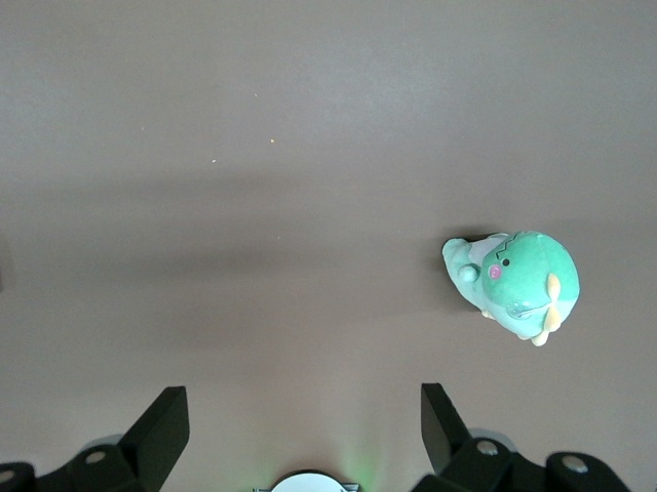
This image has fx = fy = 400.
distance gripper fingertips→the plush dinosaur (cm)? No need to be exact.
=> 35 centimetres
